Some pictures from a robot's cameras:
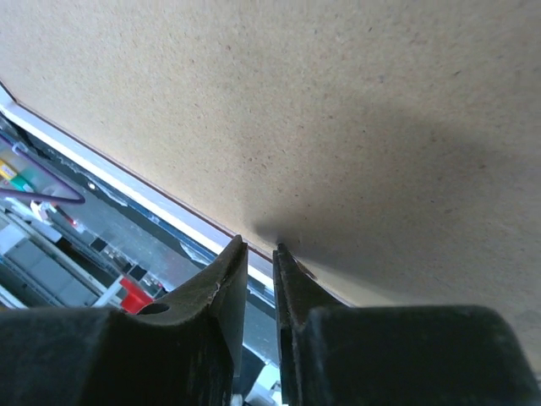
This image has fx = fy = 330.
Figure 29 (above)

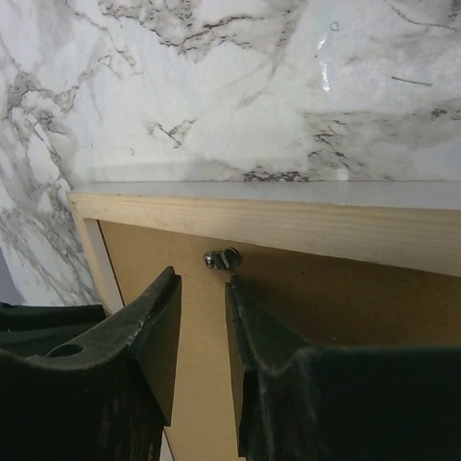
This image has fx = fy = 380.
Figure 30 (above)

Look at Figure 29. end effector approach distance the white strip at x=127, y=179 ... 5 cm.
